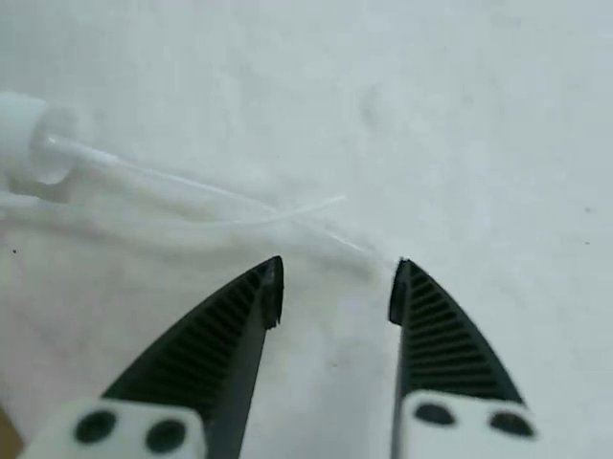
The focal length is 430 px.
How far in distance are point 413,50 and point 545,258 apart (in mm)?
89

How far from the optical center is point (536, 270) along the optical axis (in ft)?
0.517

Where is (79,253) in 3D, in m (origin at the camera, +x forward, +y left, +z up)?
(0.161, 0.087, -0.009)

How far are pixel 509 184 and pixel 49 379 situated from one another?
18.5 cm

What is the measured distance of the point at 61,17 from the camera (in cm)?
15.8

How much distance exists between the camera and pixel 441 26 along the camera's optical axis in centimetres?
15.3

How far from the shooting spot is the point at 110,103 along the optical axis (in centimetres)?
15.8

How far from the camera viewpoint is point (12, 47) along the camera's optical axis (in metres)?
0.159

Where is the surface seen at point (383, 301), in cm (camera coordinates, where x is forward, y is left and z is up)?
(16.4, -2.6, -2.7)

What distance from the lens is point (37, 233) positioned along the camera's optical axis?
0.161m

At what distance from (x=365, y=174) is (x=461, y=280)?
0.053 m

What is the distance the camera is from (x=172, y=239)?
0.161m

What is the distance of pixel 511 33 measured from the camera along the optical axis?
15.3 centimetres

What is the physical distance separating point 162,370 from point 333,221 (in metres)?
0.086

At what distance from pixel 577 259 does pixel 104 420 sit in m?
0.156

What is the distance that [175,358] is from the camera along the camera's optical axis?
0.306 ft

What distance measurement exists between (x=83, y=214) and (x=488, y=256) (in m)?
0.150

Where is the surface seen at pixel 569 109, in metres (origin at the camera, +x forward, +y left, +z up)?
(0.154, -0.090, 0.043)
